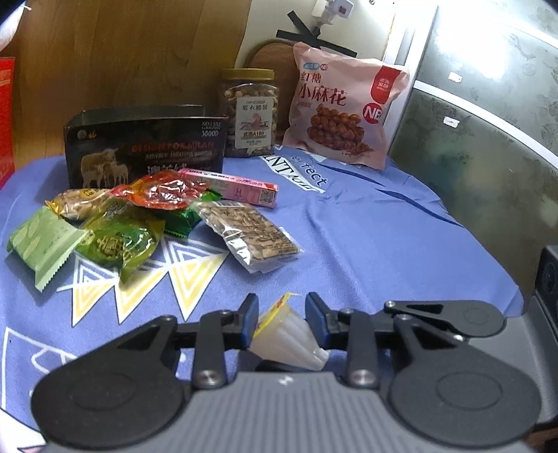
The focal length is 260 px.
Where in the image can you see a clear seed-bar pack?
[251,235]

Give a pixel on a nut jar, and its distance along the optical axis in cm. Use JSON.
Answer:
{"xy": [249, 111], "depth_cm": 37.6}

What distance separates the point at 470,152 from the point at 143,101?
0.669 meters

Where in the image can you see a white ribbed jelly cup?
[287,336]

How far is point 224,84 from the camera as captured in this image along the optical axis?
0.367m

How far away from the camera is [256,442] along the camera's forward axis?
38 millimetres

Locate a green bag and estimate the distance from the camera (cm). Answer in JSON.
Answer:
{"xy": [118, 240], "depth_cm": 17.4}

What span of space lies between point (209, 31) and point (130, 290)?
0.420 metres

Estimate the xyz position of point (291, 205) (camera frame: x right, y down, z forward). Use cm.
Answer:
(0.7, -3.8, 30.4)

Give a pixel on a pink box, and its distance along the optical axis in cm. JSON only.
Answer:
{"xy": [230, 184], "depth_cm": 27.6}

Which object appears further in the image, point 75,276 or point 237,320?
point 75,276

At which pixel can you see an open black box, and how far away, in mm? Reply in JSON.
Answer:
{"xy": [146, 153], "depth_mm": 252}

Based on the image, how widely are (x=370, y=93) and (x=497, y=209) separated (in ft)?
1.216

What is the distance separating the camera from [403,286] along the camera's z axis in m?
0.240

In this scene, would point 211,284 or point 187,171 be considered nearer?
point 211,284

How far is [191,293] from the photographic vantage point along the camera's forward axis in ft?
0.579

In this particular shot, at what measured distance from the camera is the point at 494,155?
405 mm

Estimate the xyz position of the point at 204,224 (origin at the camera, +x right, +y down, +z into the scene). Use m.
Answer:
(-0.078, -0.013, 0.240)

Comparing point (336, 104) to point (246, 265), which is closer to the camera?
point (246, 265)

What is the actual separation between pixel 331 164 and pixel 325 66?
0.195m

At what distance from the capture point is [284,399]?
0.051 metres

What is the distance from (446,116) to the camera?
0.477m

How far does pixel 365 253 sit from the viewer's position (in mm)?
264
